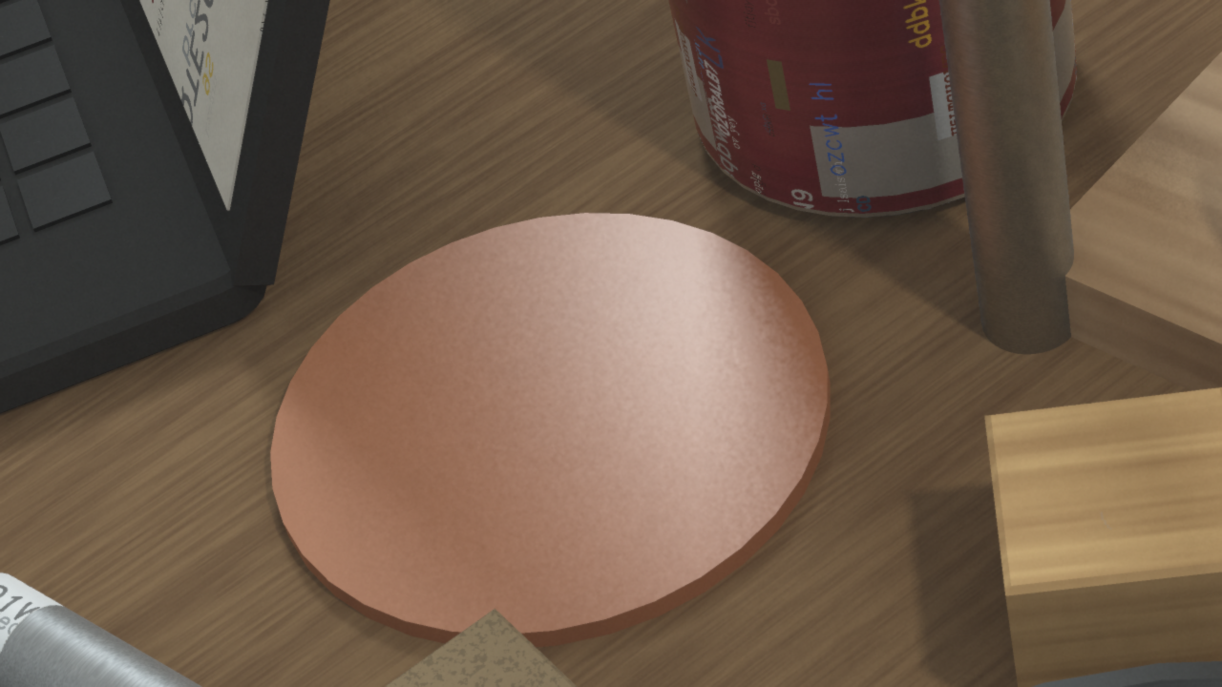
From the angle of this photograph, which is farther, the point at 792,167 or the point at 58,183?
the point at 58,183

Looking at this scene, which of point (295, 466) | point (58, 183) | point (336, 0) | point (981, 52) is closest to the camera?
point (981, 52)

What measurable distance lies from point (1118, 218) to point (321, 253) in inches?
6.09

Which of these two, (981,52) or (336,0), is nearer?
(981,52)

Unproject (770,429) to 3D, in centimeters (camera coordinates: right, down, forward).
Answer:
(2.8, 1.5, 50.4)

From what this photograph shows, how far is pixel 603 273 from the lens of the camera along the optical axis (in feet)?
1.768

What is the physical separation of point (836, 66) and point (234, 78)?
11.2 cm

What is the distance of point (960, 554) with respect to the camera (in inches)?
18.99

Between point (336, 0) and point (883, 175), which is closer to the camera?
point (883, 175)

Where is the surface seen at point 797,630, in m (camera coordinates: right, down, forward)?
(0.031, 0.047, 0.478)

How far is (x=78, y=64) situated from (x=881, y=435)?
7.75 inches

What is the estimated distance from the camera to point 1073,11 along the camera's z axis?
57.2 centimetres

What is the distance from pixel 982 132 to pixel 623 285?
8.7cm

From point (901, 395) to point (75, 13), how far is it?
0.681 feet

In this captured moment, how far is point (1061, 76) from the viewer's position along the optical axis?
53.9cm

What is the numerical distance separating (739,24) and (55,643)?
15.9cm

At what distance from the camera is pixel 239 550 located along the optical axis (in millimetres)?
513

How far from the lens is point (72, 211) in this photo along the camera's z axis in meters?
0.565

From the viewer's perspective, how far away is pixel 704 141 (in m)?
0.555

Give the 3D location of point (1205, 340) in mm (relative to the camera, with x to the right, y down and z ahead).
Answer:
(99, -1, 486)

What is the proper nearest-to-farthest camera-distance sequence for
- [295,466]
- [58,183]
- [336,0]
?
[295,466]
[58,183]
[336,0]

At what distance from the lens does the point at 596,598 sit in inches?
19.08

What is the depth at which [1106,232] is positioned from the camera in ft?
1.662
